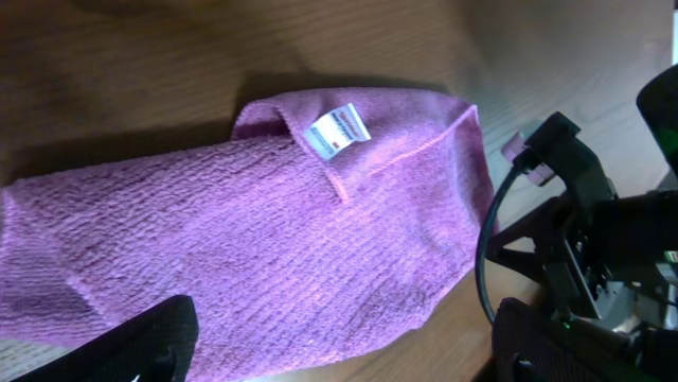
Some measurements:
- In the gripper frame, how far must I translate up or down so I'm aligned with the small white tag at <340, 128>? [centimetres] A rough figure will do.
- Up 2 cm.
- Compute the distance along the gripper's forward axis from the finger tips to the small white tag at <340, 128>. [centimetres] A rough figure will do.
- 10 cm.
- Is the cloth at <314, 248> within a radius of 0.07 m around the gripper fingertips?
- No.
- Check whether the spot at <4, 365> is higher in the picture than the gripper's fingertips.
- No.
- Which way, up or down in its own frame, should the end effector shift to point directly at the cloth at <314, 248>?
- Down.
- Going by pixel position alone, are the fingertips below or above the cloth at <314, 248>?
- Below.
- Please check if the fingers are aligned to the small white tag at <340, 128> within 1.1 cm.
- No.
